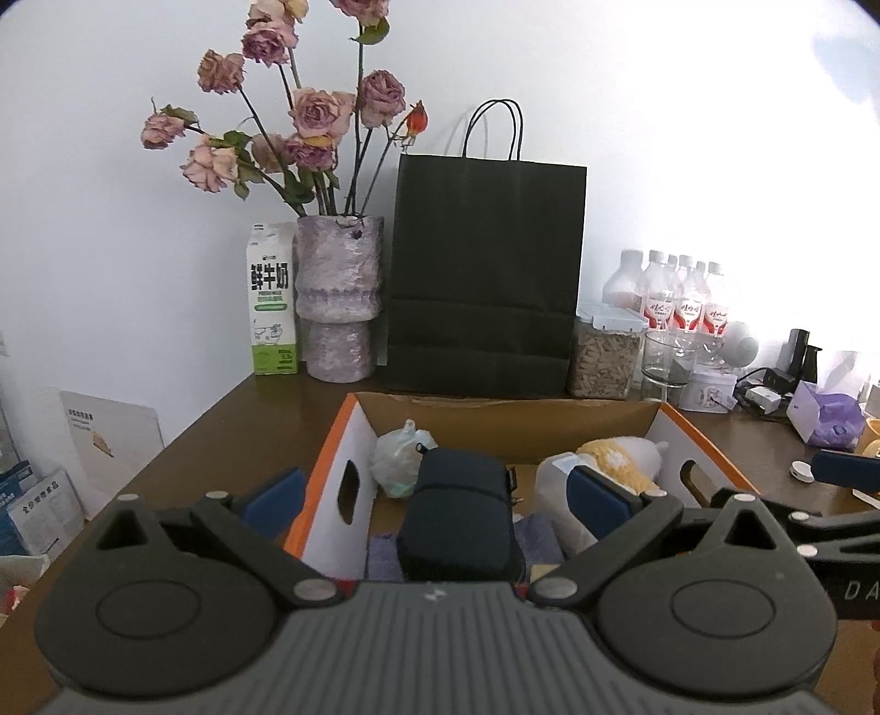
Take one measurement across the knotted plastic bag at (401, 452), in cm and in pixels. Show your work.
Physical span: about 5.9 cm
Edge pixels: (382, 489), (415, 427)
Span in pixels = sqrt((415 - 382)^2 + (489 - 427)^2) = 70 px
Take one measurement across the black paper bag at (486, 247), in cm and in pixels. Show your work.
Physical span: about 24.6 cm
Edge pixels: (393, 240), (580, 255)
Span in pixels = sqrt((580 - 393)^2 + (255 - 240)^2) = 188 px
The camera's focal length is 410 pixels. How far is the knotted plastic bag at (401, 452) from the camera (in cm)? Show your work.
Depth = focal length * physical span / span in pixels = 410 * 5.9 / 70 = 34.6 cm
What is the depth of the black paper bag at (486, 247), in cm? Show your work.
Depth = focal length * physical span / span in pixels = 410 * 24.6 / 188 = 53.6 cm
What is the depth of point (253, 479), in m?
0.360
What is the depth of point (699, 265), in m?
0.579
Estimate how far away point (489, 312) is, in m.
0.540
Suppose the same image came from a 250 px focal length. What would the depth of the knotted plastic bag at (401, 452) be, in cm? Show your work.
Depth = focal length * physical span / span in pixels = 250 * 5.9 / 70 = 21.1 cm
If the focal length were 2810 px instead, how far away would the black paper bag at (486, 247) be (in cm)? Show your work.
Depth = focal length * physical span / span in pixels = 2810 * 24.6 / 188 = 367.7 cm
